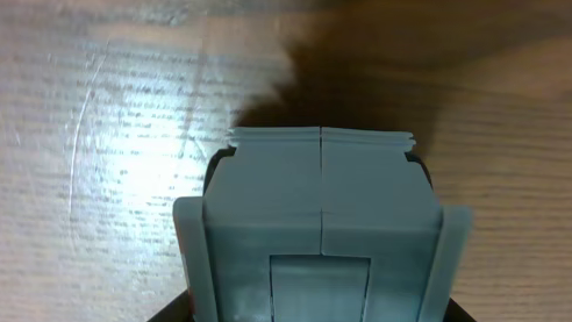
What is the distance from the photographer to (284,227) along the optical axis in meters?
0.065

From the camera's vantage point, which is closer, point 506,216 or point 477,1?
point 477,1

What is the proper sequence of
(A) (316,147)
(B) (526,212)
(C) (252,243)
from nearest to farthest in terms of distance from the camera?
(C) (252,243), (A) (316,147), (B) (526,212)

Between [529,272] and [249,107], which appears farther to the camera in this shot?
[529,272]

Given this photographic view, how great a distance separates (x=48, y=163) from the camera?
0.134 metres

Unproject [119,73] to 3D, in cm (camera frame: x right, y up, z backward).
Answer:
(-5.0, 2.6, -11.8)

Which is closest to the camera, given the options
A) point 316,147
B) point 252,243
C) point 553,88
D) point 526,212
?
point 252,243

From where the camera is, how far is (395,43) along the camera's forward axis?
0.109 m

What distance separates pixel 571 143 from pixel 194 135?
0.416ft

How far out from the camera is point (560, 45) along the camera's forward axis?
106 mm

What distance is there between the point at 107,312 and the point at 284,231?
138 millimetres

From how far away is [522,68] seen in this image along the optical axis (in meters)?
0.110

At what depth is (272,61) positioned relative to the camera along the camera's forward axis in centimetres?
11.3

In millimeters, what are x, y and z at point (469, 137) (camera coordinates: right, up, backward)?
(61, 8, -121)

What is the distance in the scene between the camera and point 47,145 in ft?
0.429

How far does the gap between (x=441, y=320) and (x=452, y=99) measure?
0.233 ft

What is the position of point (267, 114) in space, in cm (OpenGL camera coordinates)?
(-0.5, 1.5, -12.1)

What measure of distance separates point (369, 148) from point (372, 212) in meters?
0.025

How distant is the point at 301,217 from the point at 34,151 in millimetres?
110

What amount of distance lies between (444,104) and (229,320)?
0.089 meters

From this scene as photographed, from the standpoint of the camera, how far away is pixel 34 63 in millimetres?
118

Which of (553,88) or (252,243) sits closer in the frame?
(252,243)

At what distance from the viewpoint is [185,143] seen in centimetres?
12.8
